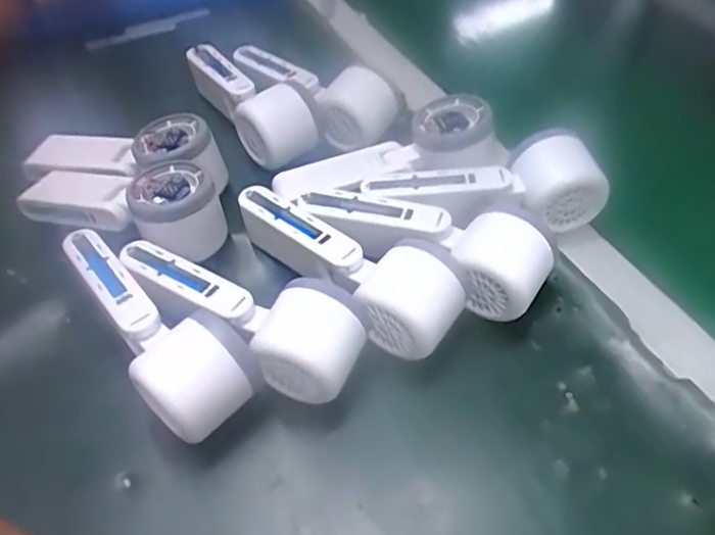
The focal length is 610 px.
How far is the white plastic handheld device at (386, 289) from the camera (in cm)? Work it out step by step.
Opposite edges: (246, 188), (437, 346)
Physical span ~ 16.2 cm
Span in pixels = sqrt((437 - 246)**2 + (346 - 188)**2) = 248 px
Distance = focal length * physical span / span in pixels = 610 * 16.2 / 248 = 39.8 cm
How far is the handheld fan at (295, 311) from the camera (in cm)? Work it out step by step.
Opposite edges: (129, 243), (351, 370)
Physical span ~ 16.0 cm
Span in pixels = sqrt((351 - 129)**2 + (370 - 243)**2) = 256 px
Distance = focal length * physical span / span in pixels = 610 * 16.0 / 256 = 38.1 cm
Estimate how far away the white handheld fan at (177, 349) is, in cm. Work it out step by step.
Opposite edges: (86, 229), (198, 443)
Physical span ~ 14.9 cm
Span in pixels = sqrt((198 - 86)**2 + (443 - 229)**2) = 242 px
Distance = focal length * physical span / span in pixels = 610 * 14.9 / 242 = 37.6 cm
